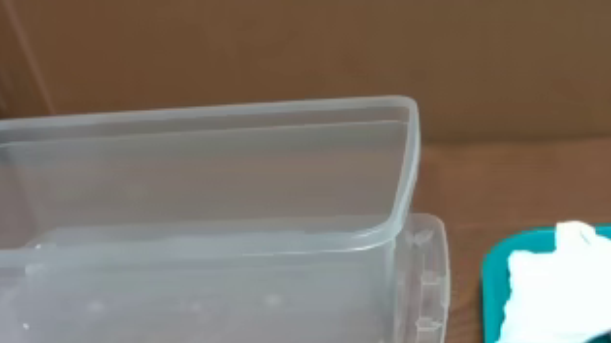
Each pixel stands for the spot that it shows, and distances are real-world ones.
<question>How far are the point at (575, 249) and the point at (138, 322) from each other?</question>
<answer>25.6 cm.</answer>
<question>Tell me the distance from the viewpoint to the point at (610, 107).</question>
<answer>55.9 cm.</answer>
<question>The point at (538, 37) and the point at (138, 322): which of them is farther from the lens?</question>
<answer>The point at (538, 37).</answer>
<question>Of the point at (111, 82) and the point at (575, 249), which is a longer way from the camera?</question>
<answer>The point at (111, 82).</answer>
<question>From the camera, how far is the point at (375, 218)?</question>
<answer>45.9 cm.</answer>
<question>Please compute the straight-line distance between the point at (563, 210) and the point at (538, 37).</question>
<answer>17.8 cm.</answer>
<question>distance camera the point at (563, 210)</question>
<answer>45.4 cm.</answer>
